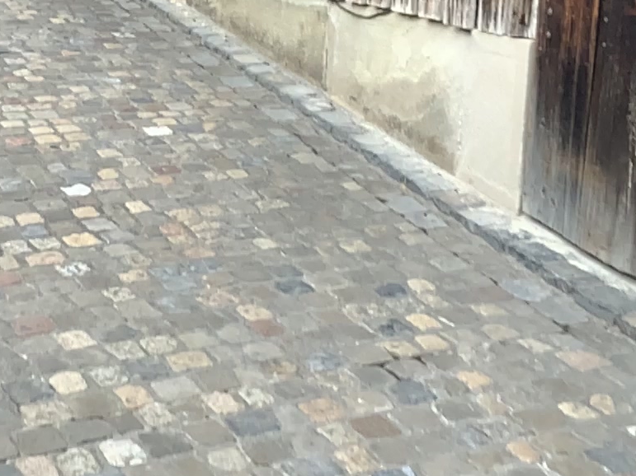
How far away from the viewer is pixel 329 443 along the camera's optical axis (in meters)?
2.79

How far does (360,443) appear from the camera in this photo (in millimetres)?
2804

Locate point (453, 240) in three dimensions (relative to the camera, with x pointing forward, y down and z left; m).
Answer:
(4.01, 0.00, -0.40)

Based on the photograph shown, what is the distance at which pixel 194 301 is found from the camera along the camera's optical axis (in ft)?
11.2

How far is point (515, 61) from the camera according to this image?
4109 millimetres

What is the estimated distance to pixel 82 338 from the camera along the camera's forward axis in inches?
124

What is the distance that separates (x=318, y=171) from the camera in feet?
14.8

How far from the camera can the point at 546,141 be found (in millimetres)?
3969

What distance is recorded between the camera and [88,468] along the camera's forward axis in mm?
2606

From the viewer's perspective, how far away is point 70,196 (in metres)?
4.06
